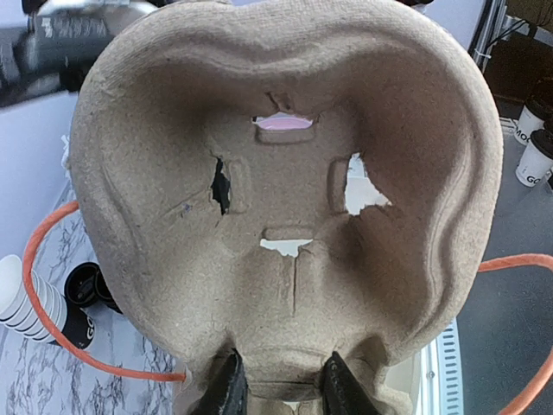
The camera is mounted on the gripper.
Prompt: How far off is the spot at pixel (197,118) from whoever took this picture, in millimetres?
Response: 79 mm

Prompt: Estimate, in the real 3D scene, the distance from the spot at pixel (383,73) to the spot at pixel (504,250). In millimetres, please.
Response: 545 mm

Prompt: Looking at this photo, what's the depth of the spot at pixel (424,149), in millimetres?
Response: 65 mm

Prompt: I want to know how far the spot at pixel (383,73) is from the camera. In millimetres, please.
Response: 57 mm

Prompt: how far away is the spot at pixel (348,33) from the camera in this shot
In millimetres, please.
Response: 47 mm

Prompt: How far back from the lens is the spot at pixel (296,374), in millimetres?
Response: 82 mm

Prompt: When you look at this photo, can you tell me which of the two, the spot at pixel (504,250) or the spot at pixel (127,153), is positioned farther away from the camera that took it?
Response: the spot at pixel (504,250)

